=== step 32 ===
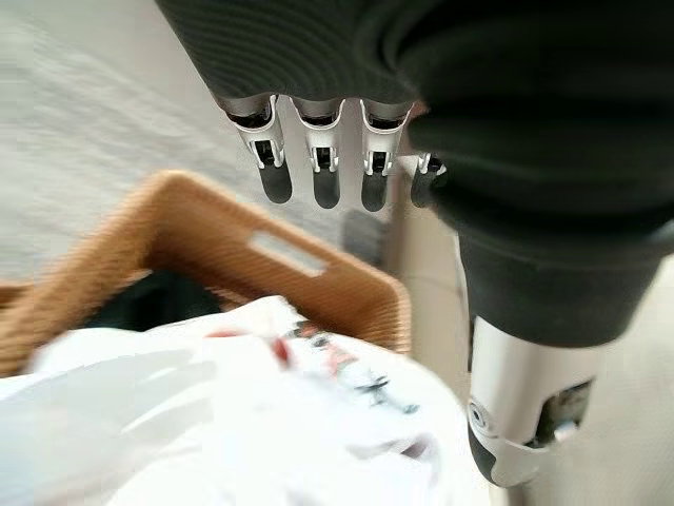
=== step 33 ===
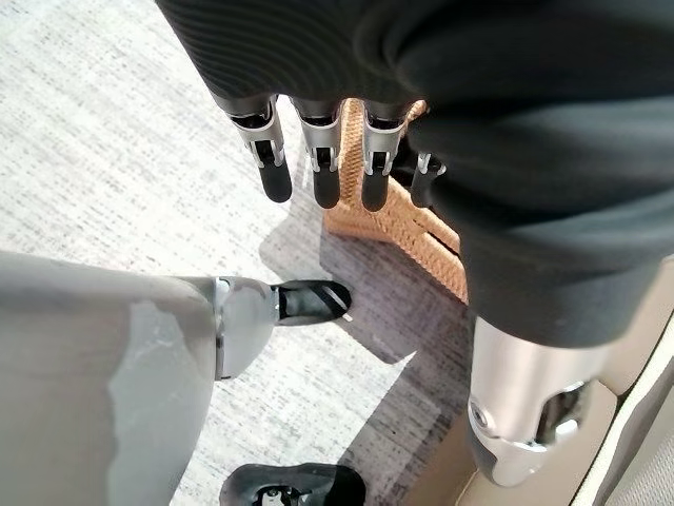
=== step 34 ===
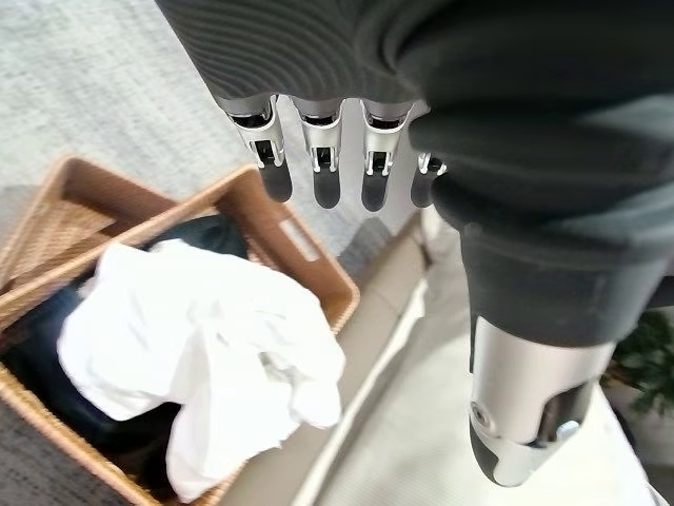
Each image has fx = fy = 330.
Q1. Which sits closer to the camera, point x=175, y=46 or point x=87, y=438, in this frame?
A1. Comparing point x=175, y=46 with point x=87, y=438, the nearer to the camera is point x=87, y=438.

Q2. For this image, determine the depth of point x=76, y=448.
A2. Point x=76, y=448 lies at roughly 28.7 cm from the camera.

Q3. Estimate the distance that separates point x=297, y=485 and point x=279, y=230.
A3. The distance from point x=297, y=485 to point x=279, y=230 is 35.6 cm.

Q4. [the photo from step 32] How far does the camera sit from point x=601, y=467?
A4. Point x=601, y=467 has a depth from the camera of 23.8 cm.

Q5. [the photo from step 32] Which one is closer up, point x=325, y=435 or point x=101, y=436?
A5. Weighing point x=325, y=435 against point x=101, y=436 for camera distance, the nearer is point x=101, y=436.

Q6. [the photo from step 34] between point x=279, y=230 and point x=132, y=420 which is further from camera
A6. Of the two, point x=279, y=230 and point x=132, y=420, the farther is point x=279, y=230.

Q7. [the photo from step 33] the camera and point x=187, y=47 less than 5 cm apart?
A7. nope

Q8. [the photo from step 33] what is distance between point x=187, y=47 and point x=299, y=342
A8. From point x=187, y=47 to point x=299, y=342 it is 46.8 cm.

